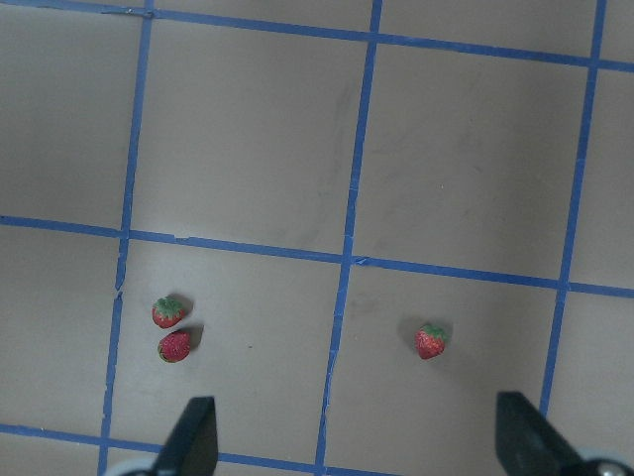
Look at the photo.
[request] how far between the spot at (224,426) and the spot at (78,306)
Answer in cm. No need to be exact. Digits only.
[reply] 21
[request] Along the viewing direction, how far away is the spot at (190,18) (cm)? No need to be exact. Digits only.
[reply] 49
[request] please estimate depth for the spot at (390,99)
Answer in cm. No need to be exact. Digits only.
[reply] 49
[request] What's the as-the-crow-flies distance from the spot at (190,18) to the spot at (41,295) (cm)? No need to be exact. Digits only.
[reply] 34
[request] Give me the depth of the spot at (224,426). Answer in cm. No need to be exact. Digits only.
[reply] 51
